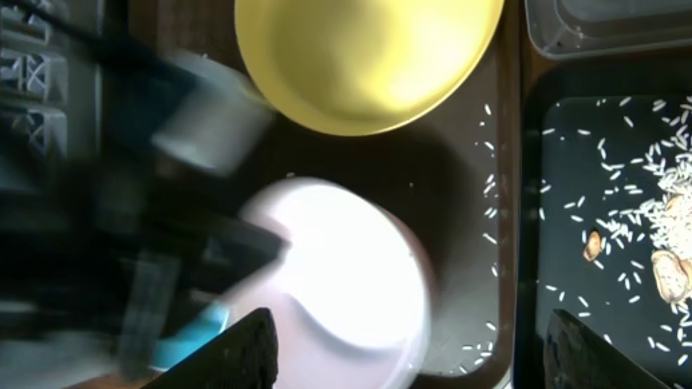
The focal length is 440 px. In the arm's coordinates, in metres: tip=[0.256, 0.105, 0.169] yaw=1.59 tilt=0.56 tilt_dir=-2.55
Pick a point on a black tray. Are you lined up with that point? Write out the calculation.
Black tray: at (562, 108)
Going straight down, the gripper lands at: (500, 255)
Error right in the image: about 0.036 m
Error up in the image: about 0.086 m
Image right, in the arm's axes = (cos(yaw), sin(yaw)) = (cos(1.59), sin(1.59)) = (-0.019, 1.000)
Image up, in the arm's axes = (-sin(yaw), cos(yaw)) = (-1.000, -0.019)
Move = error right * image right + error up * image up = 0.036 * (-0.019, 1.000) + 0.086 * (-1.000, -0.019) = (-0.087, 0.034) m
Goal = tip + move = (0.256, 0.105) + (-0.087, 0.034) = (0.169, 0.139) m
Length of the move = sqrt((-0.087)^2 + 0.034^2) = 0.093 m
Lined up (within 0.02 m)? 0.093 >= 0.02, so no
